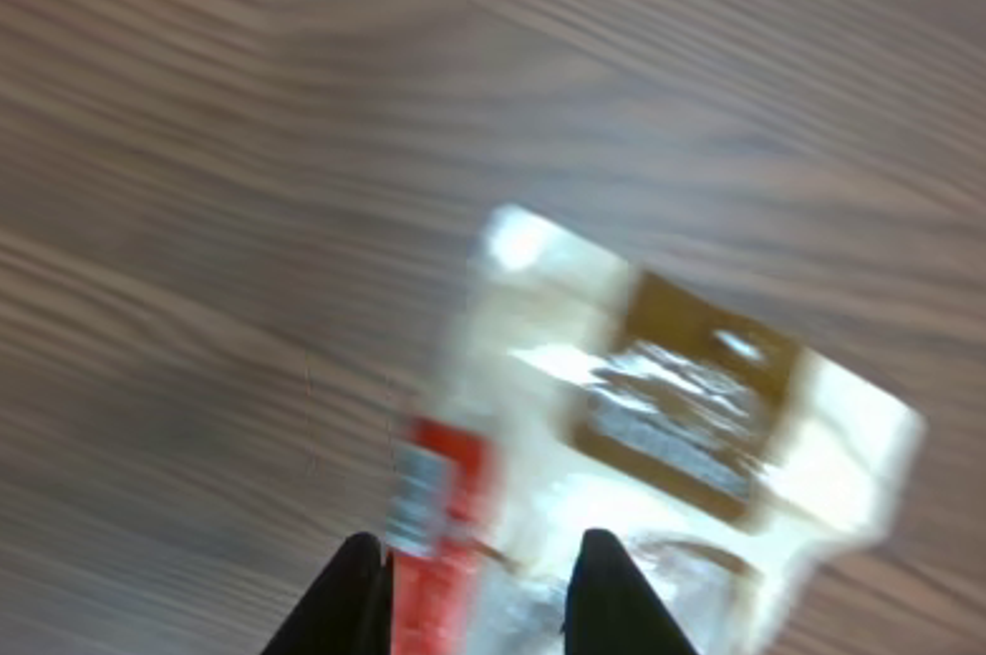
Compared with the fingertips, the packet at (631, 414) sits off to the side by five centimetres right.
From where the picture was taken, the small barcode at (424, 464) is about twenty-six centimetres away.
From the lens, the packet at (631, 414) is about twenty-six centimetres away.
